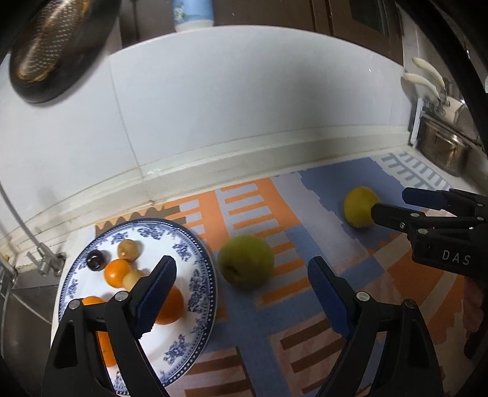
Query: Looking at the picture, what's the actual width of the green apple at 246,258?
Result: 47 mm
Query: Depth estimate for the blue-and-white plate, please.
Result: 115 mm
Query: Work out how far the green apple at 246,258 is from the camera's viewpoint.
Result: 142 mm
